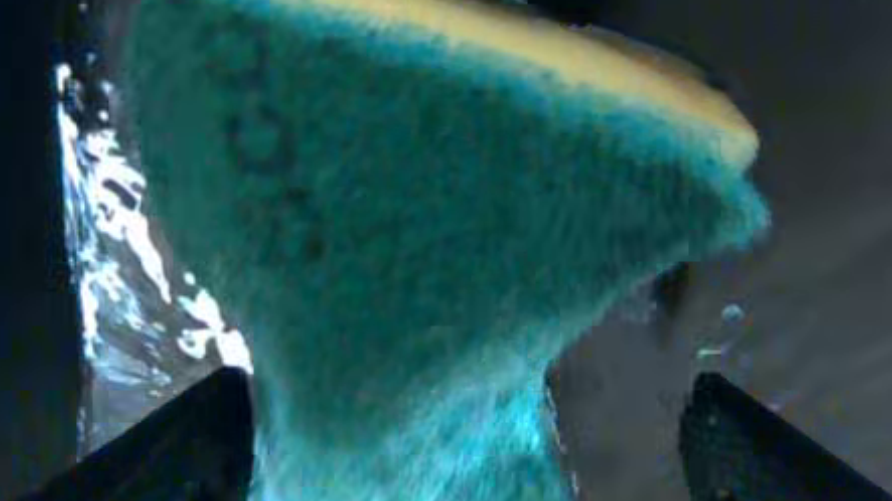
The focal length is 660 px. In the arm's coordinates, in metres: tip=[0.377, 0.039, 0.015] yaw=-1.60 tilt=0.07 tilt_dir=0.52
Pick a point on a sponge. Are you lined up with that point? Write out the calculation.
Sponge: pixel (433, 163)
Where the gripper would land: (466, 332)
Error right in the image ≈ -0.002 m
Error up in the image ≈ 0.044 m
Image right, in the arm's axes = (cos(yaw), sin(yaw)) = (cos(-1.60), sin(-1.60)) = (-0.029, -1.000)
Image up, in the arm's axes = (-sin(yaw), cos(yaw)) = (1.000, -0.029)
Move = error right × image right + error up × image up = -0.002 × (-0.029, -1.000) + 0.044 × (1.000, -0.029) = (0.044, 0.001) m
Goal = tip + move = (0.377, 0.039) + (0.044, 0.001) = (0.421, 0.040) m
Distance to move = √(0.044² + 0.001²) = 0.044 m
Lined up (within 0.02 m)? 0.044 ≥ 0.02, so no
